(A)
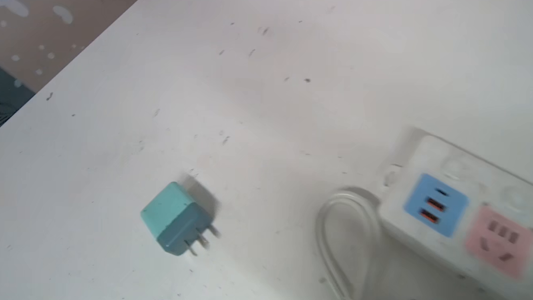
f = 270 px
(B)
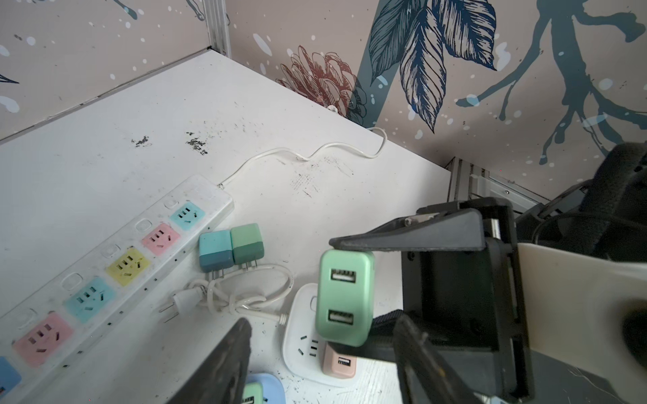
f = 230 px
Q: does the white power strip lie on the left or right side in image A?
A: right
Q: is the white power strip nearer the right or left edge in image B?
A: left
